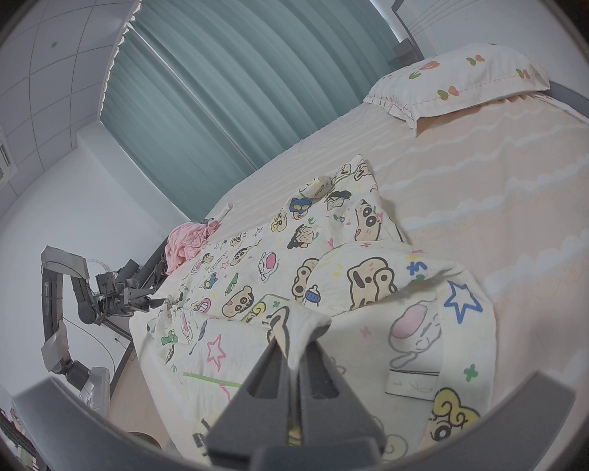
Is the spot at <393, 332> farther from the camera than the spot at <317, 107>? (yes/no)
no
Is the spot at <369, 348> farther from the camera than the spot at <265, 180>? (yes/no)
no
Is the spot at <259, 175> farther from the camera than the spot at <172, 194>? (yes/no)
no
